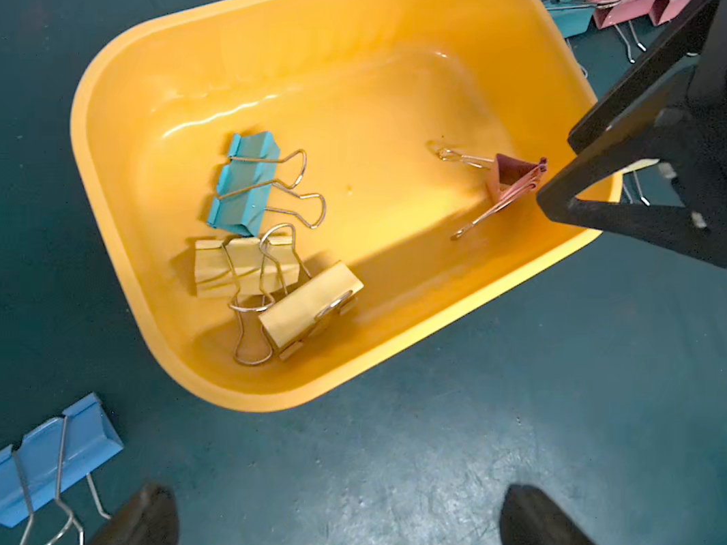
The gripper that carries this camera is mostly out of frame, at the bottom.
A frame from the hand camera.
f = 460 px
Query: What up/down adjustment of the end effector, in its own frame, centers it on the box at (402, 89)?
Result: 0.043 meters up
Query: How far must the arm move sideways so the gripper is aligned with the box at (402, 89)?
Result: 0.039 meters to the right
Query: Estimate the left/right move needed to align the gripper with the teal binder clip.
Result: 0.050 meters to the left
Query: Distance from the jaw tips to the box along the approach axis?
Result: 0.238 meters
